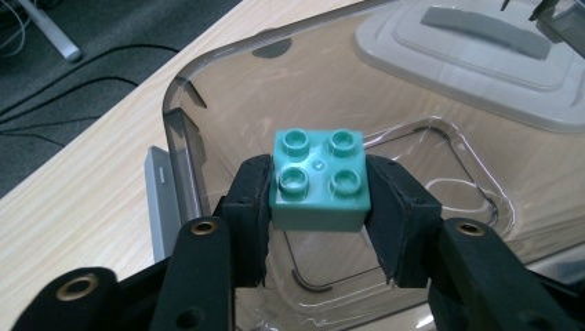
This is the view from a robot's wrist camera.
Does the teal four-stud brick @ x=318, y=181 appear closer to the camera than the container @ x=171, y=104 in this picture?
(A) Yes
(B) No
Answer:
A
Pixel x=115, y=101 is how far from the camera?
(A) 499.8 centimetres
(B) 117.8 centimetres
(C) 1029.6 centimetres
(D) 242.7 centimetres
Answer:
B
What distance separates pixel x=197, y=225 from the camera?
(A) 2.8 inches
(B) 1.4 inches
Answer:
A
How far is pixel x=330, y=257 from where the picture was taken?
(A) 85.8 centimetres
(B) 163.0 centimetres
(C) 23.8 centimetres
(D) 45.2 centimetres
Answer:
C
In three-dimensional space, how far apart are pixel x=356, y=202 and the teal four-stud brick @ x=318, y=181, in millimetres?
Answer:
14 millimetres.
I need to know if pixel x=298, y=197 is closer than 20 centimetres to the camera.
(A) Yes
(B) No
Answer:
A
